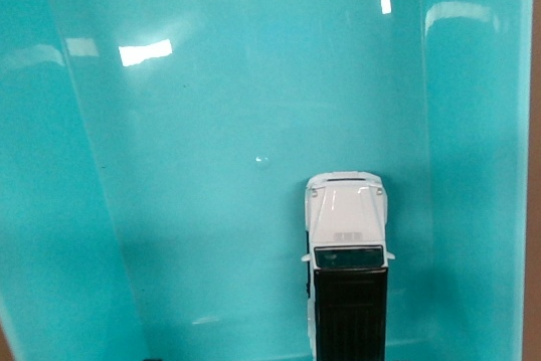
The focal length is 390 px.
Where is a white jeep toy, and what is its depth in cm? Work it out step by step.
Location: (346, 257)
Edges: (307, 274), (387, 270)
Size in the image = sqrt((387 - 307)^2 + (274 - 270)^2) = 80 px
Actual size ≈ 4.6 cm
Distance = focal length * actual size / size in the image = 390 * 4.6 / 80 = 22.4 cm
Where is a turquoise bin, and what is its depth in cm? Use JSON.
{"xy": [162, 121], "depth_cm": 24.7}
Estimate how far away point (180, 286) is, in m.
0.280
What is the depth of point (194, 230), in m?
0.268
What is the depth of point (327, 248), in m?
0.233
